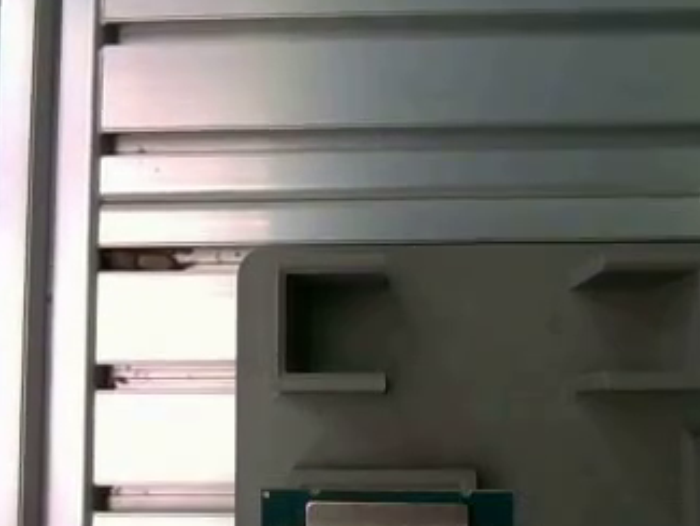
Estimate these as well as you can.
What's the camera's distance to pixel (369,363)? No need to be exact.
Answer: ~27 cm
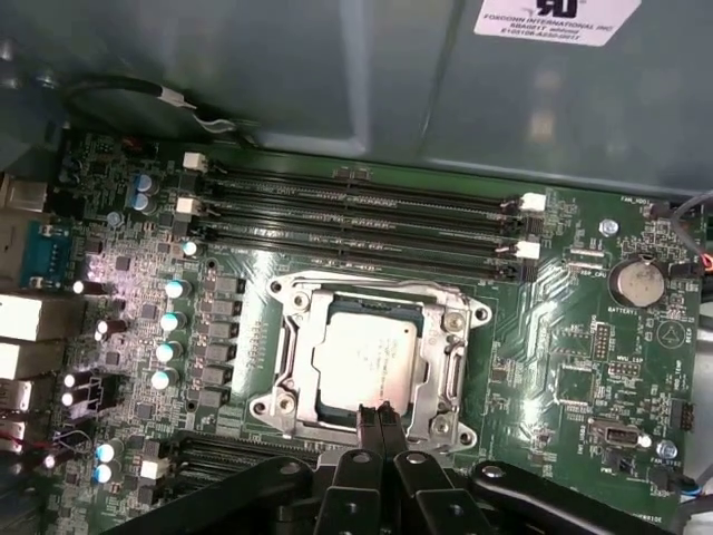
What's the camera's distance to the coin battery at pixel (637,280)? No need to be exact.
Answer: ~19 cm
